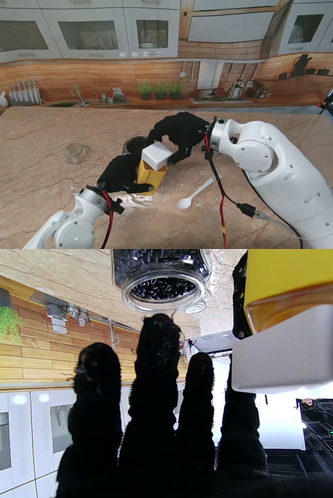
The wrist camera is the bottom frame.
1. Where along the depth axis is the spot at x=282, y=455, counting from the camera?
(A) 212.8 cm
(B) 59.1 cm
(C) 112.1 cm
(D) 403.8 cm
D
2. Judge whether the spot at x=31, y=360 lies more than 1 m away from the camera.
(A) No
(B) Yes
A
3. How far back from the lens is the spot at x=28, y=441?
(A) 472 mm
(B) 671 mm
A
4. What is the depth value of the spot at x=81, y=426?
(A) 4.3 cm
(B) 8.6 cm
B
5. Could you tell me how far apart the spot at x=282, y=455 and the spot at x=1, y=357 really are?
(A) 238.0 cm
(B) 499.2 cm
B
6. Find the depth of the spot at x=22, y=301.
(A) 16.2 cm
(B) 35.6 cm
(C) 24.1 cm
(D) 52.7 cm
D
